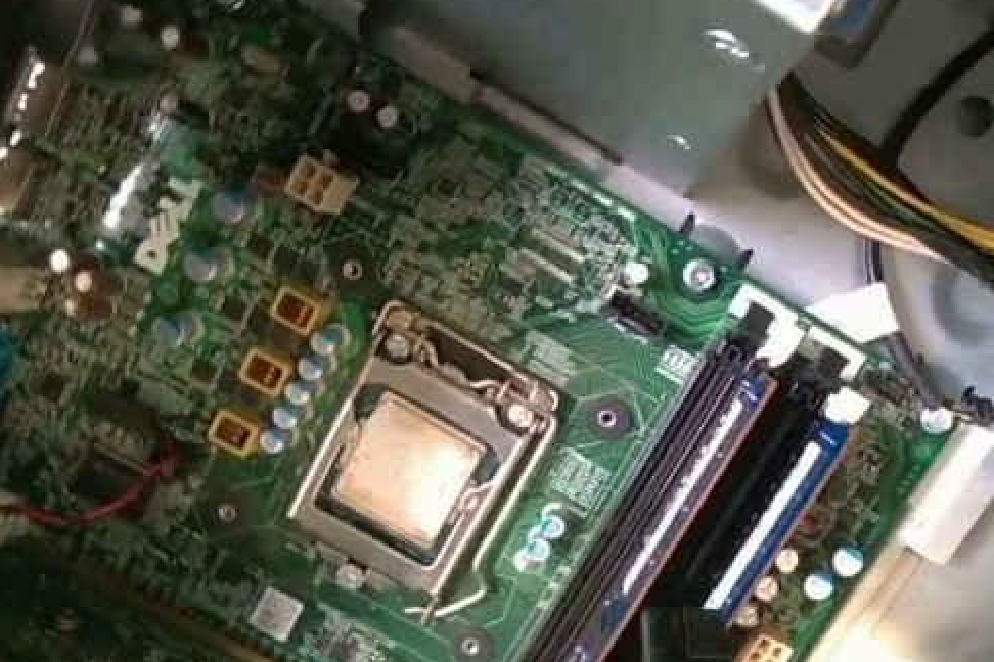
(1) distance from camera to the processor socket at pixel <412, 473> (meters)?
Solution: That's 0.210 m.
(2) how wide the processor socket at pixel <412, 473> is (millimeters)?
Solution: About 51 mm, judging by the image.
